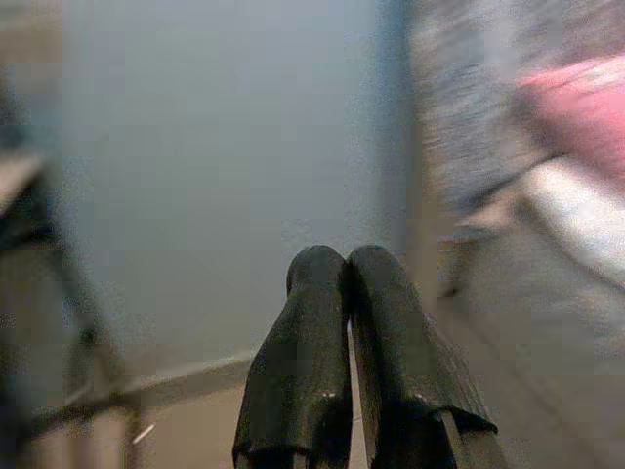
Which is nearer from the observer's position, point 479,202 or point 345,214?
point 479,202

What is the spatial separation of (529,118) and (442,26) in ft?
0.685

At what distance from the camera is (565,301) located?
0.568 meters

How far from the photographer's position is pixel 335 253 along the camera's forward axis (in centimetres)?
9.7

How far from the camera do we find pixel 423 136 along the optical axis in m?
0.686

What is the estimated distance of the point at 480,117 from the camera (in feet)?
2.283

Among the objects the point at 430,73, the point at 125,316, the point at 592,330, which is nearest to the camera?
the point at 592,330

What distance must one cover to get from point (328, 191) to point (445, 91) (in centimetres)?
30.7

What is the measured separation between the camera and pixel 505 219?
657 millimetres

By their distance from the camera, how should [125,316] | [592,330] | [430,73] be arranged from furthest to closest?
[125,316] → [430,73] → [592,330]

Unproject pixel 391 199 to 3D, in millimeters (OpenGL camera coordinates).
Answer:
(169, 81, -905)

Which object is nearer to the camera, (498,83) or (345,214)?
(498,83)

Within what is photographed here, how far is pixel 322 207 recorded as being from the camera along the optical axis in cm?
86.6

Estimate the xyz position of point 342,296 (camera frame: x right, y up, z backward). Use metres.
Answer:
(0.005, -0.012, -0.081)

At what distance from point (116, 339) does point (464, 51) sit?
0.889 metres

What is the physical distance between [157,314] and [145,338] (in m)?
0.068

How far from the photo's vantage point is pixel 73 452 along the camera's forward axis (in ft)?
2.726

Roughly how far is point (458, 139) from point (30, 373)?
976 mm

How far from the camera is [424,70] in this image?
651mm

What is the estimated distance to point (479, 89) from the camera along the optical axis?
69.3 centimetres

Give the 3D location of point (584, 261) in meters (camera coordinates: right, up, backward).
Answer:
(0.368, -0.035, -0.543)

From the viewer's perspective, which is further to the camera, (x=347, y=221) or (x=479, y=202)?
(x=347, y=221)

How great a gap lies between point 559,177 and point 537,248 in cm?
12.8
